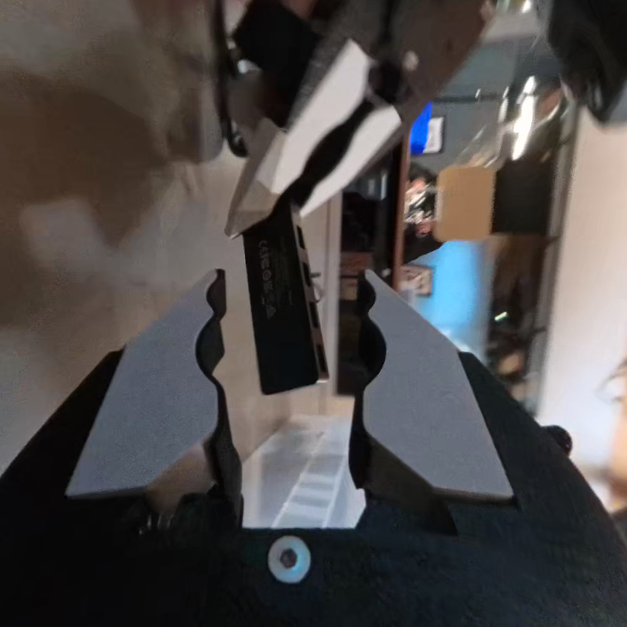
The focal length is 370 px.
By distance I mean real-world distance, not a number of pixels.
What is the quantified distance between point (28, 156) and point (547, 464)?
14.6cm

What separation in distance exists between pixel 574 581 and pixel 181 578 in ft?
0.178

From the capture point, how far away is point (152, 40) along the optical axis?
14.6cm

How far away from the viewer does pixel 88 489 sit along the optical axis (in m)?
0.061

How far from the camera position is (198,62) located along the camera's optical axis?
0.182m

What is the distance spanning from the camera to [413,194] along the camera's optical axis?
184.9cm

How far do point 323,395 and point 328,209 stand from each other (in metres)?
0.341

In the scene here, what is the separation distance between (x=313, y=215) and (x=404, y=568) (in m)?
0.476

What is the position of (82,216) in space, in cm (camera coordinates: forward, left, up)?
(11.9, 7.9, 3.3)

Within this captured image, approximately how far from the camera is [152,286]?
6.32 inches

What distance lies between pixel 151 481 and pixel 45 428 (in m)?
0.027

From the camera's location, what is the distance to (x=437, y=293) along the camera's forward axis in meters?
4.026

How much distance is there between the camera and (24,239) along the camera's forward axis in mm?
100

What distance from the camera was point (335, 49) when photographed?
0.432ft

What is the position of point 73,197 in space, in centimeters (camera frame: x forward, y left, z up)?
(11.5, 7.9, 3.8)

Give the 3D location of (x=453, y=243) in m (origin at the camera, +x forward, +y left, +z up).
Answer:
(3.889, -1.431, 0.743)

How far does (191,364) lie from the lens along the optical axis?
87 mm
